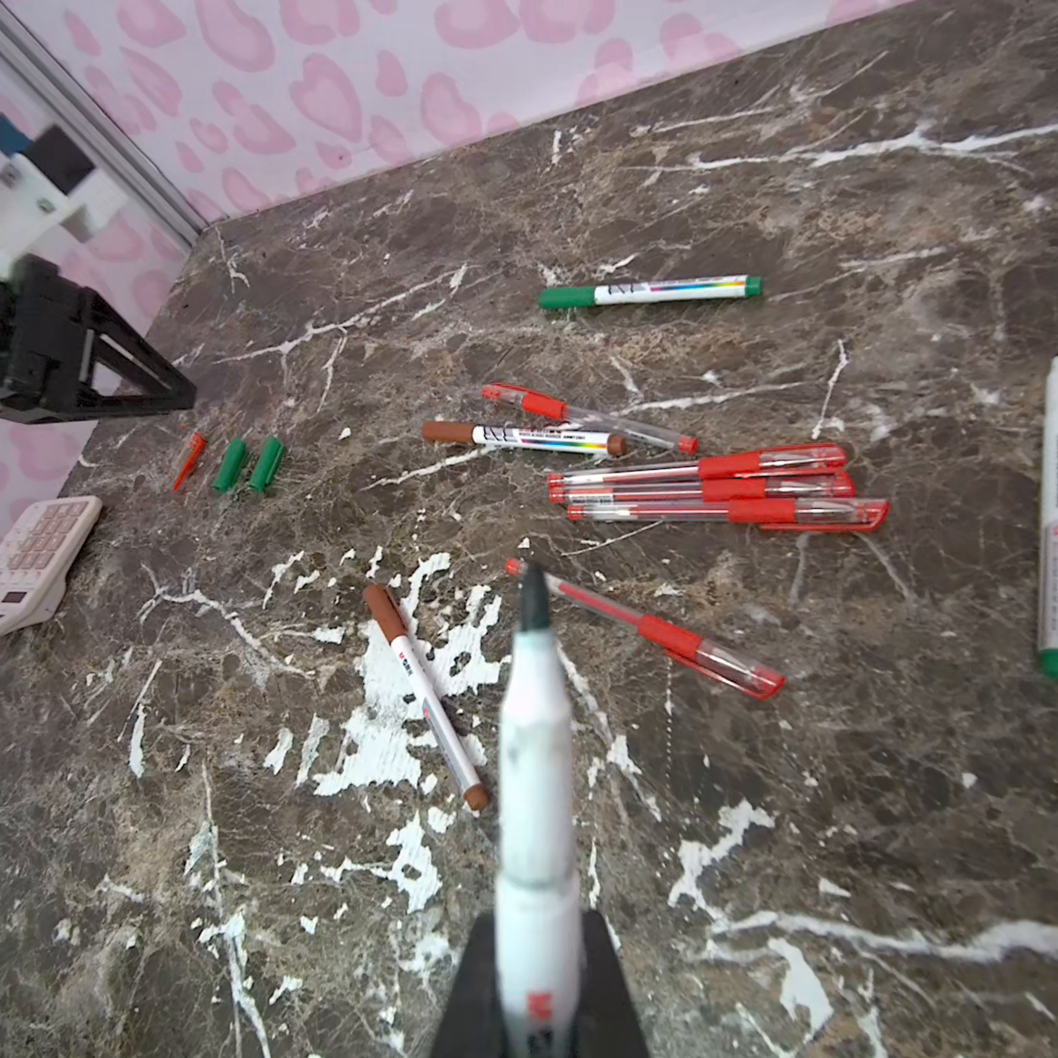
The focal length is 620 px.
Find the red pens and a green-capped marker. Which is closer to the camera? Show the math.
Red pens: at (712, 489), depth ≈ 29.8 cm
Green-capped marker: at (648, 292), depth ≈ 36.8 cm
Compare the depths: 29.8 < 36.8
Answer: red pens
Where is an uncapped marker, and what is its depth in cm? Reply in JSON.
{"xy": [536, 758], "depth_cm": 6.7}
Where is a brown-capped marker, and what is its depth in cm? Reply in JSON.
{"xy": [523, 437], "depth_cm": 36.3}
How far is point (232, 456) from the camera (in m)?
0.486
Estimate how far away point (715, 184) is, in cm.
39.4
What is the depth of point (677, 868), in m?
0.247
